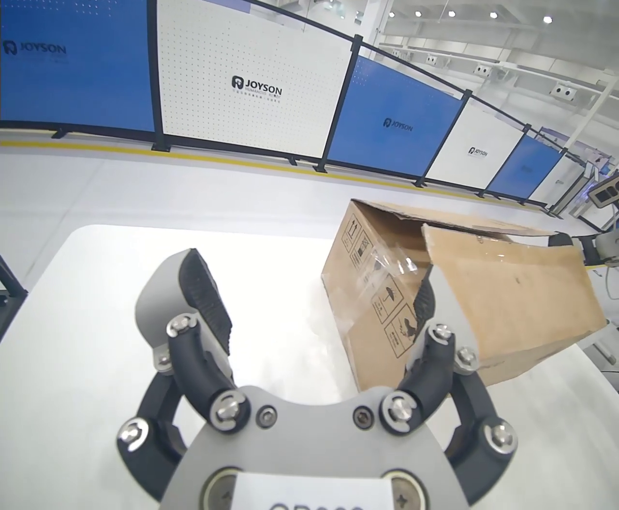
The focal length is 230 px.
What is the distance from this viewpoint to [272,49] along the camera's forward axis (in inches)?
67.27

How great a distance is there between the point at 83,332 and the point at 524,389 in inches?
25.48

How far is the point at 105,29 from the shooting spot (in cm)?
132.2

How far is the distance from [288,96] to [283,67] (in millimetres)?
218

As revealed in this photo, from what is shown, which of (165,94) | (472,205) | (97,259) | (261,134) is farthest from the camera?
(472,205)

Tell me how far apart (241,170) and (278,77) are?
2.671 ft

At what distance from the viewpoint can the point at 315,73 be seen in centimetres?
190.6

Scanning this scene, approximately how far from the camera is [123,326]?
273 mm

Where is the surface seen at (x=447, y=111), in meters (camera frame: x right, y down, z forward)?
(1.475, -1.615, 2.493)

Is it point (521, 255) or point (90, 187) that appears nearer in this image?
point (521, 255)

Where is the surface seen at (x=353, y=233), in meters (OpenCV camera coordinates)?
(0.054, -0.031, 0.324)

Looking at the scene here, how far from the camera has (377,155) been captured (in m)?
2.64

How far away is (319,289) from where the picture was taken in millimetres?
409

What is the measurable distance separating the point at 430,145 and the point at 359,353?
315.7 cm

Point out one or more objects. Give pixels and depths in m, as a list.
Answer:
- box (484, 299): 0.219 m

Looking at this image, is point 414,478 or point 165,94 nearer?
point 414,478

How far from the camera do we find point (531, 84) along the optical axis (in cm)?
391.3

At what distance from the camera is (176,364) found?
6.8cm
